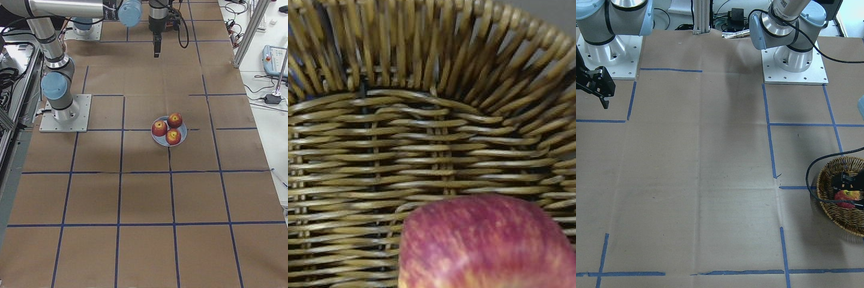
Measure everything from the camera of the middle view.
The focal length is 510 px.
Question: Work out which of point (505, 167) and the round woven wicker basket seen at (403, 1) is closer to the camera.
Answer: Closer: the round woven wicker basket seen at (403, 1)

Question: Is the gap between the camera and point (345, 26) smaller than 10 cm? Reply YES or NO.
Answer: NO

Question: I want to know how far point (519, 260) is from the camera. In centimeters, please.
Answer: About 17 cm from the camera.

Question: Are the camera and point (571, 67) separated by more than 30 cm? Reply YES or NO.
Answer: NO

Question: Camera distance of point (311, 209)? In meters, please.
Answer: Maybe 0.23 m.

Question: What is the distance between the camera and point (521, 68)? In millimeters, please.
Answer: Looks like 197 mm.

